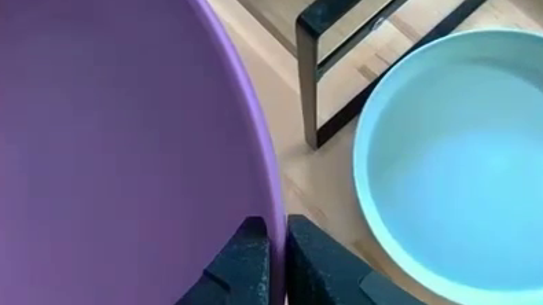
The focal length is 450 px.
Prompt: How much farther from the camera is point column 448, row 252 than point column 248, row 106 (mm)?
Response: 213 mm

Prompt: Please determine how far apart point column 440, row 241 and point column 248, row 106 are. (Unit: mm)
Response: 254 mm

Prompt: Tell me which of point column 59, row 143 and point column 491, row 265 sits nearer to the lens.
Response: Point column 59, row 143

Prompt: Can you measure point column 59, row 143 to point column 491, row 265 (mm)?
Response: 277 mm

Prompt: Quick one: depth of point column 50, row 19 (mm)?
Response: 137 mm

